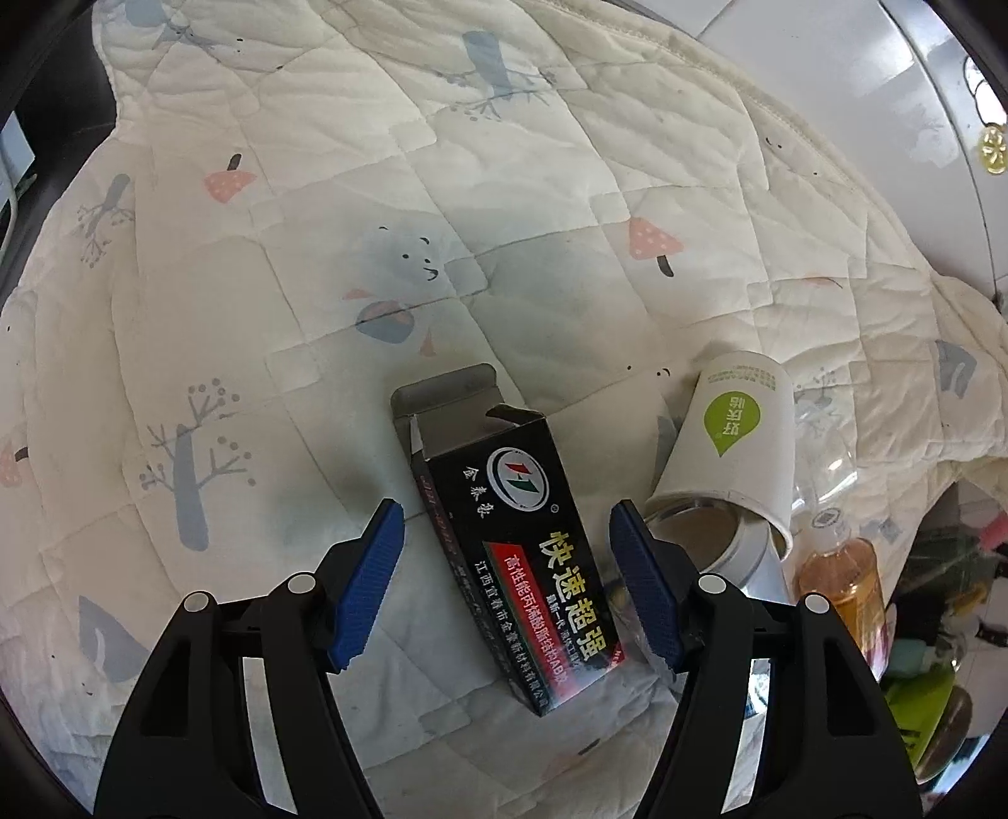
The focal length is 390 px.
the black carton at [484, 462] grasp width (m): 0.05
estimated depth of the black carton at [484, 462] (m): 0.12
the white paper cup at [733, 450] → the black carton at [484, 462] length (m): 0.09
